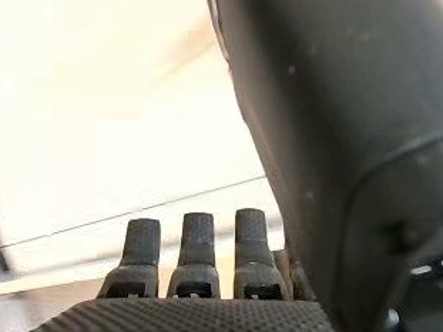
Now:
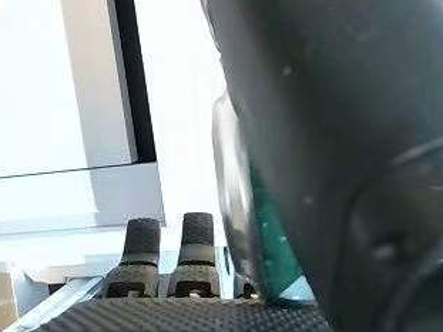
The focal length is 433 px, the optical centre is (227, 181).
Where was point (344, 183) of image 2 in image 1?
on the gripper
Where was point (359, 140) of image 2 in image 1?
on the gripper
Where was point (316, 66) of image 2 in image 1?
on the gripper
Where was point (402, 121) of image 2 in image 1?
on the gripper
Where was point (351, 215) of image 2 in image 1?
on the gripper
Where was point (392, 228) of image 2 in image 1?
on the gripper
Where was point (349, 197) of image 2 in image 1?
on the gripper
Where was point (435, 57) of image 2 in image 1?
on the gripper
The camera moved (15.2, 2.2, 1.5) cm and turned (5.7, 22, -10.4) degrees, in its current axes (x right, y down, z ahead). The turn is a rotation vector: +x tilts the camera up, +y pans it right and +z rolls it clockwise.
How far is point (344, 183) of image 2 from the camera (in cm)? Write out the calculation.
In image 1: it moves with the camera, so can't triangulate
Depth ≈ 5.4 cm
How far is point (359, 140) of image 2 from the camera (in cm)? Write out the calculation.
In image 1: it moves with the camera, so can't triangulate
Depth ≈ 5.3 cm
